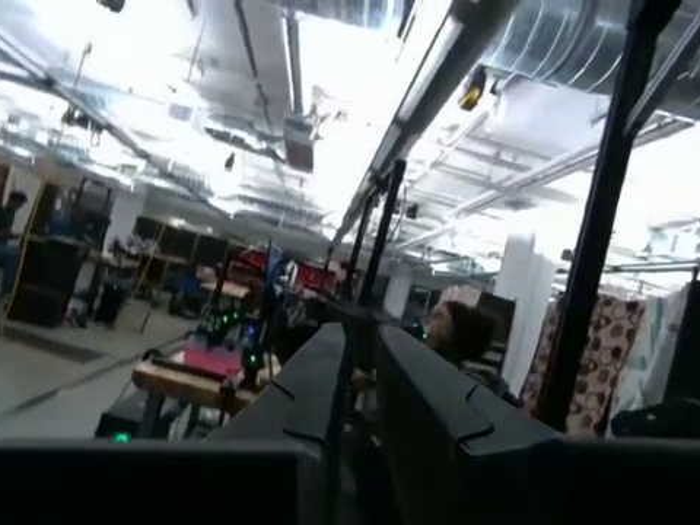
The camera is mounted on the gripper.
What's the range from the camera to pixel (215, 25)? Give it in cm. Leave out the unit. 348.8
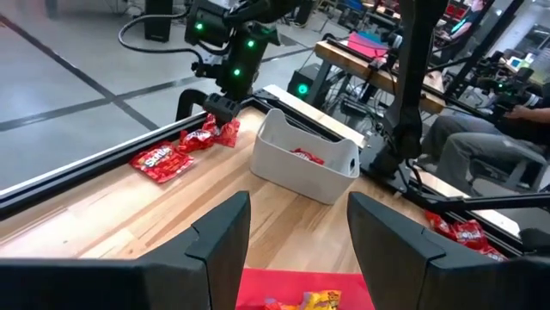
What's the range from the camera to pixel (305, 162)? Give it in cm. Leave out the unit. 47.1
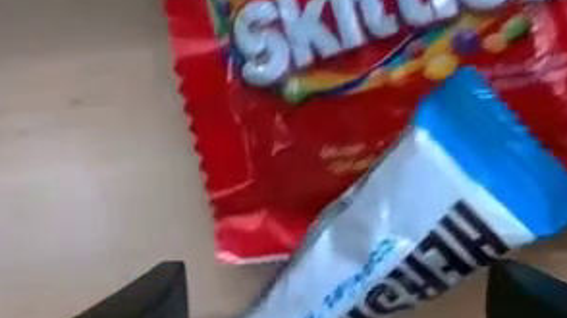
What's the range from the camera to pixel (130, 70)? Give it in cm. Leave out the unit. 13.0
